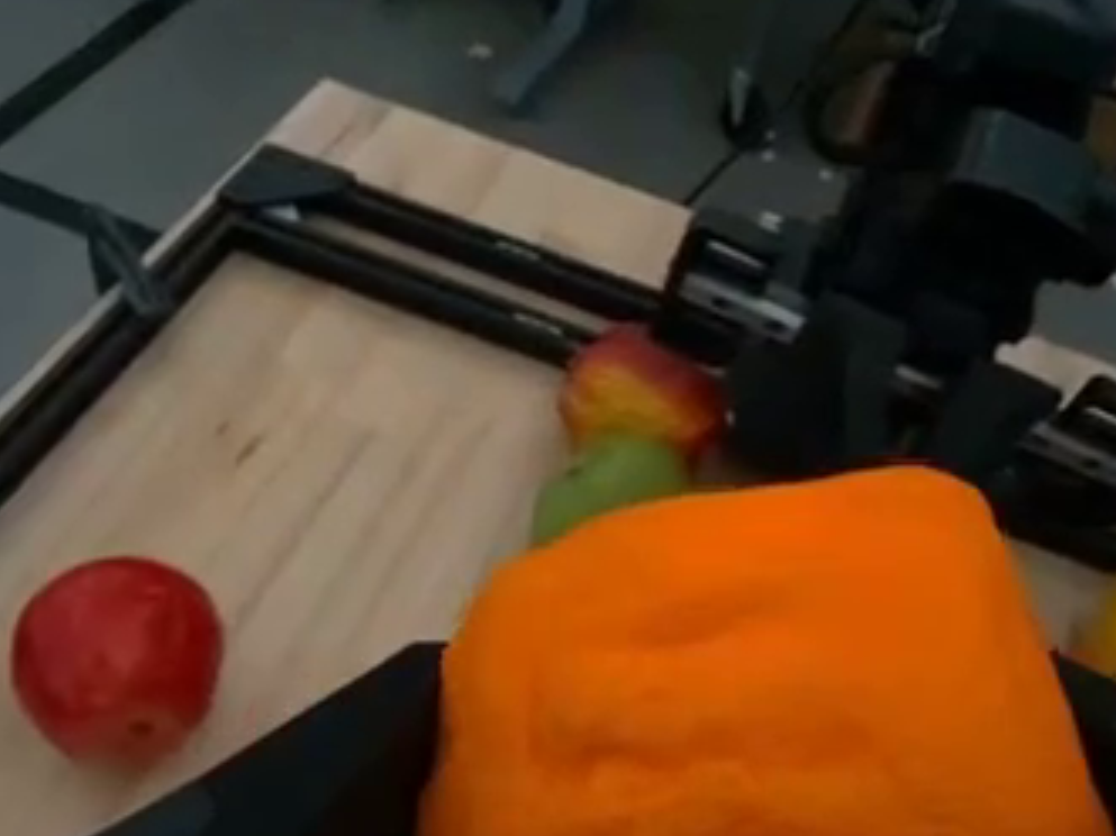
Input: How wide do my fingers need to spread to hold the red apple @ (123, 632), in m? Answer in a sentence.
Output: That'd be about 0.072m.
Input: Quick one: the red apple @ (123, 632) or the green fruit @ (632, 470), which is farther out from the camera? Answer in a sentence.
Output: The green fruit is the farther one.
